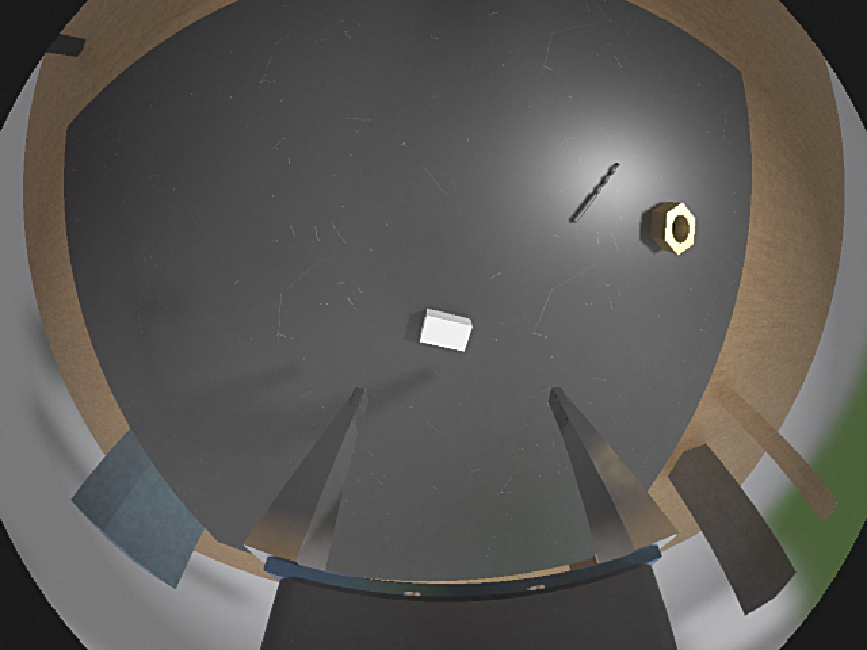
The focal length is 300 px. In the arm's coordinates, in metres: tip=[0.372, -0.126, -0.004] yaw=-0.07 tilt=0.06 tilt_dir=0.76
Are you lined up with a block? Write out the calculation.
Block: pixel (446, 329)
Going straight down, the gripper lands at: (452, 345)
Error right in the image ≈ -0.005 m
Error up in the image ≈ 0.013 m
Image right, in the arm's axes = (cos(yaw), sin(yaw)) = (cos(-0.07), sin(-0.07)) = (0.998, -0.070)
Image up, in the arm's axes = (-sin(yaw), cos(yaw)) = (0.070, 0.998)
Move = error right × image right + error up × image up = -0.005 × (0.998, -0.070) + 0.013 × (0.070, 0.998) = (-0.004, 0.013) m
Target = tip + move = (0.372, -0.126) + (-0.004, 0.013) = (0.368, -0.113) m
Distance to move = √((-0.004)² + 0.013²) = 0.014 m
Lined up (within 0.02 m)? 0.014 < 0.02, so yes
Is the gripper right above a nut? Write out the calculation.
Nut: pixel (680, 226)
Going straight down, the gripper lands at: (452, 345)
Error right in the image ≈ 0.204 m
Error up in the image ≈ 0.106 m
Image right, in the arm's axes = (cos(yaw), sin(yaw)) = (cos(-0.07), sin(-0.07)) = (0.998, -0.070)
Image up, in the arm's axes = (-sin(yaw), cos(yaw)) = (0.070, 0.998)
Move = error right × image right + error up × image up = 0.204 × (0.998, -0.070) + 0.106 × (0.070, 0.998) = (0.211, 0.092) m
Target = tip + move = (0.372, -0.126) + (0.211, 0.092) = (0.583, -0.034) m
Distance to move = √(0.211² + 0.092²) = 0.230 m
Lined up (within 0.02 m)? 0.230 ≥ 0.02, so no
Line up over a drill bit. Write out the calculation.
Drill bit: pixel (594, 194)
Going straight down, the gripper lands at: (452, 345)
Error right in the image ≈ 0.107 m
Error up in the image ≈ 0.118 m
Image right, in the arm's axes = (cos(yaw), sin(yaw)) = (cos(-0.07), sin(-0.07)) = (0.998, -0.070)
Image up, in the arm's axes = (-sin(yaw), cos(yaw)) = (0.070, 0.998)
Move = error right × image right + error up × image up = 0.107 × (0.998, -0.070) + 0.118 × (0.070, 0.998) = (0.115, 0.110) m
Target = tip + move = (0.372, -0.126) + (0.115, 0.110) = (0.487, -0.016) m
Distance to move = √(0.115² + 0.110²) = 0.159 m
Lined up before the move (within 0.02 m)? 0.159 ≥ 0.02, so no
